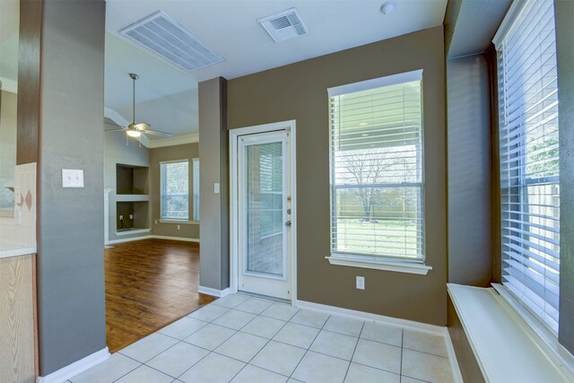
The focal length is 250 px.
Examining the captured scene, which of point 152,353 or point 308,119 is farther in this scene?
point 308,119

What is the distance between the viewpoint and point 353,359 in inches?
75.5

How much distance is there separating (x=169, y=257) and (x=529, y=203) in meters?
5.53

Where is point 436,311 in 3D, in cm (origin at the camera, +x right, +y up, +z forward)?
(133, -107, 224)

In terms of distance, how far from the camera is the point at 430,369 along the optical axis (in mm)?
1805

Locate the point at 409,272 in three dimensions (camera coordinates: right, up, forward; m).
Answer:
(1.13, -0.74, 2.31)

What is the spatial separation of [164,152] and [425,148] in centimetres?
700

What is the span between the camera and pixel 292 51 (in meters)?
2.64

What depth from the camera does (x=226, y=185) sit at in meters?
3.27

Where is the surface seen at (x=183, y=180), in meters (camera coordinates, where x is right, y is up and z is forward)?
(-2.92, 0.30, 7.09)

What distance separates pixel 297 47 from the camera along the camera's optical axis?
101 inches

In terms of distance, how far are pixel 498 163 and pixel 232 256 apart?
2.84m

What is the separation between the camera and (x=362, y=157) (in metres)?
2.56

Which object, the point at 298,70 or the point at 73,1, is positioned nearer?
the point at 73,1

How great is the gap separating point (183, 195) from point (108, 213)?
182 centimetres

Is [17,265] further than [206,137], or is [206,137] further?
[206,137]

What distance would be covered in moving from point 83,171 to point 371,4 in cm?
254

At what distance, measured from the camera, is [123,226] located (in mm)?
7602

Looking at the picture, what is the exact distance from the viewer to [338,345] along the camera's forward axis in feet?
6.88

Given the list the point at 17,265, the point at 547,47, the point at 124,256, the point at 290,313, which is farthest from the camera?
the point at 124,256

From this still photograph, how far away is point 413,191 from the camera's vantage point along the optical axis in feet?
7.71

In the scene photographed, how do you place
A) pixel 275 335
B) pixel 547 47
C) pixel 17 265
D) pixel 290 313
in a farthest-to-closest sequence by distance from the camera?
pixel 290 313
pixel 275 335
pixel 17 265
pixel 547 47

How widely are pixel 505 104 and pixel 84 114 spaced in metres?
2.96
